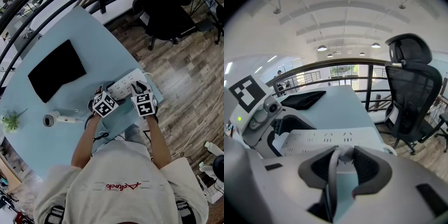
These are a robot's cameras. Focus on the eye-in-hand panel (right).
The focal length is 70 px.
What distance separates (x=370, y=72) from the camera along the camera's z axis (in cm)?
68.4

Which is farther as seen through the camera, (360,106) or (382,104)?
(382,104)

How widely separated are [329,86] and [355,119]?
0.479 meters

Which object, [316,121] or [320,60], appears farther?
[320,60]

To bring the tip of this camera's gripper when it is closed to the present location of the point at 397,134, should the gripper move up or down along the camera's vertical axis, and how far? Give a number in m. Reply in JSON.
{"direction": "down", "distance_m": 0.163}

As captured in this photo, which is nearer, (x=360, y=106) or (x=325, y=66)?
(x=360, y=106)

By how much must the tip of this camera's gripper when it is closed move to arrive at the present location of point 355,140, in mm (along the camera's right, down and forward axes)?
(25, 2, 16)

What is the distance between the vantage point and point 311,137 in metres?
0.145

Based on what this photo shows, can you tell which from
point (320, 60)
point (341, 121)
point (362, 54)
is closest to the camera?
point (341, 121)

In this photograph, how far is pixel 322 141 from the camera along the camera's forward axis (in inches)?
5.23

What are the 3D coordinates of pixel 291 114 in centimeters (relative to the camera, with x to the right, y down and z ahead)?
(-11.0, 0.6, 15.0)

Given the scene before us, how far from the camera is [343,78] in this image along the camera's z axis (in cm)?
80.2

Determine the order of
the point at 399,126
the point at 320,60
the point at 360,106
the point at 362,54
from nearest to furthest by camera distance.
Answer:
the point at 360,106, the point at 399,126, the point at 362,54, the point at 320,60

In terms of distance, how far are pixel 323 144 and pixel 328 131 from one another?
0.030 m

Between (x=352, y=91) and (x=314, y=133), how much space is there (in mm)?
377

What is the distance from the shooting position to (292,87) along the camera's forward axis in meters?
0.898

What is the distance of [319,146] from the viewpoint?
0.440ft

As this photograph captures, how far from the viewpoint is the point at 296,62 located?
4124 mm

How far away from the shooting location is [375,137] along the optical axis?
0.116 meters

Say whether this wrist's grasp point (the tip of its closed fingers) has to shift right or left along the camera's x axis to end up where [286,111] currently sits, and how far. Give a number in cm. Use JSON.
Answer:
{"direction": "left", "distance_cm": 13.1}

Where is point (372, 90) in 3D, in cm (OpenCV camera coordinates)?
(51.1, -31.5, 82.2)

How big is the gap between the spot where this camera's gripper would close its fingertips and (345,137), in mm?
27

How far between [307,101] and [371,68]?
80.6cm

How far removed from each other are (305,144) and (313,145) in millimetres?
19

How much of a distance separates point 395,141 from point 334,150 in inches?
45.24

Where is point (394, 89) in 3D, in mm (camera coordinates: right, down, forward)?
(538, -224, 455)

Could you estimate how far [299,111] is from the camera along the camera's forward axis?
315 mm
